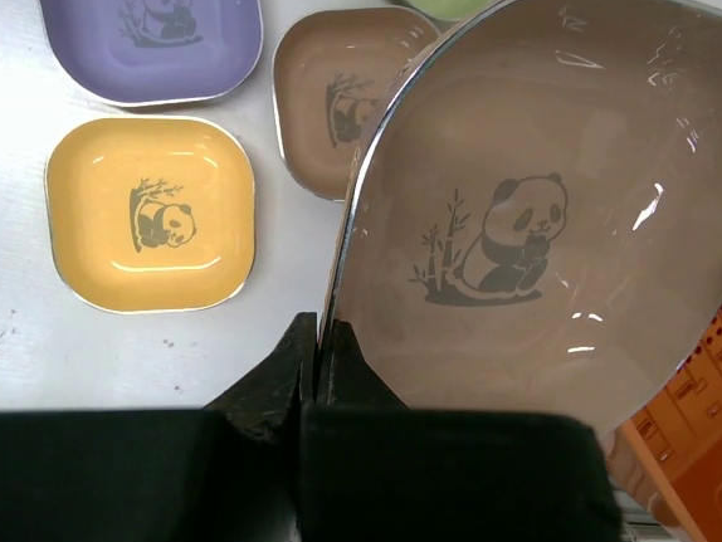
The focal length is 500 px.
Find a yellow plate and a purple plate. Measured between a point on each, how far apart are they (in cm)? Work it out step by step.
Yellow plate: at (152, 194), depth ≈ 38.5 cm
Purple plate: at (145, 35), depth ≈ 36.4 cm
Gap in the image plane ≈ 11.5 cm
Depth gap = 38.5 - 36.4 = 2.1 cm
Total distance = sqrt(gap in the image plane^2 + depth gap^2) = sqrt(11.5^2 + 2.1^2) = 11.7 cm
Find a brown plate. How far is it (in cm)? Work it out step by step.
Position in the image: (337, 58)
Opposite edges: (286, 163), (376, 8)
Apparent span = sqrt((376 - 286)^2 + (163 - 8)^2) = 179 px
Actual span ≈ 13.7 cm
Distance = focal length * actual span / apparent span = 500 * 13.7 / 179 = 38.3 cm
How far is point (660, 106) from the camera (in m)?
0.162
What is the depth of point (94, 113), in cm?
36.6
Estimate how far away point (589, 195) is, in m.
0.174
